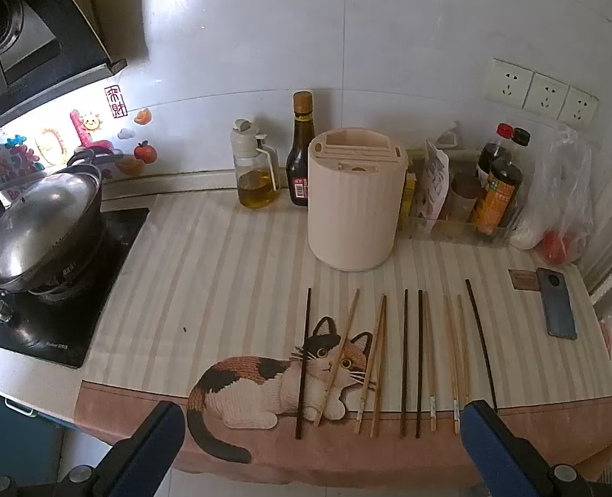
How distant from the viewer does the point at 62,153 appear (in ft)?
2.142

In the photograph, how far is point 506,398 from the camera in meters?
0.387

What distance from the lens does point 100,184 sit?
53.9cm

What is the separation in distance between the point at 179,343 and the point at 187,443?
15.8cm

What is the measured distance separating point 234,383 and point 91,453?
1.154 metres

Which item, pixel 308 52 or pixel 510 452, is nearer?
pixel 510 452

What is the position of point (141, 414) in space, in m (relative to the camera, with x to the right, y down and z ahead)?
(-0.246, 0.230, 0.396)

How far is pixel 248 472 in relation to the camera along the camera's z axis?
0.380m

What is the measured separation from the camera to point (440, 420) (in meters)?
0.379

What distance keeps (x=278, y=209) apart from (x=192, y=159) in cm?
22.6

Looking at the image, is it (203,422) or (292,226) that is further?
(292,226)

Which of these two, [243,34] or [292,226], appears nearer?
[243,34]

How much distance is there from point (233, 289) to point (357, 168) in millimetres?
277

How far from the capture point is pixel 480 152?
578 mm

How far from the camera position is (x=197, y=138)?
0.644 meters

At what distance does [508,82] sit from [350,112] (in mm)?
304

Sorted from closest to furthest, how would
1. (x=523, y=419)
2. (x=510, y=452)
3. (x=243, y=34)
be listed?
1. (x=510, y=452)
2. (x=523, y=419)
3. (x=243, y=34)

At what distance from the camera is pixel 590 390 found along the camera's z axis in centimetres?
37.3

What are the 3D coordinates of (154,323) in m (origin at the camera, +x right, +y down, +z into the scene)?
(-0.253, 0.116, 0.502)

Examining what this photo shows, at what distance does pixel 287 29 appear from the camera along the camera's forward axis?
1.547ft

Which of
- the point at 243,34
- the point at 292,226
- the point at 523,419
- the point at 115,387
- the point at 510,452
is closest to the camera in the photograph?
the point at 510,452

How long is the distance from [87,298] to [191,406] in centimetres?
32.5

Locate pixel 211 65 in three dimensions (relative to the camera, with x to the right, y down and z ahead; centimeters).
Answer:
(-17.2, -34.0, 52.4)
